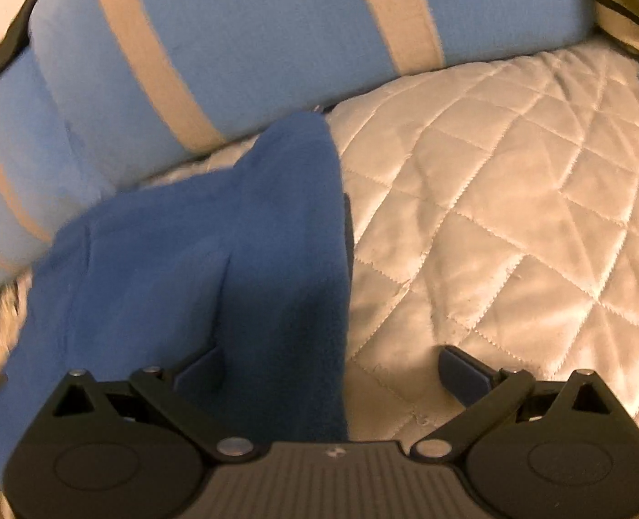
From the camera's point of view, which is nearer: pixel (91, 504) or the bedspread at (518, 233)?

Pixel (91, 504) is nearer the lens.

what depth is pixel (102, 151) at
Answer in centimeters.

Depth: 32.8 centimeters.

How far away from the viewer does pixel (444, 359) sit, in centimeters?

The depth is 12.4 centimeters.

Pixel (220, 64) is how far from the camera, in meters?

It's roughly 0.247 meters from the lens.

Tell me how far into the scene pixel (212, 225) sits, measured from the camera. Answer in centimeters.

Close to 20.6 centimeters.

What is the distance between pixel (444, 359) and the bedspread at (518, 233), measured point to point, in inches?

About 2.9 inches apart.

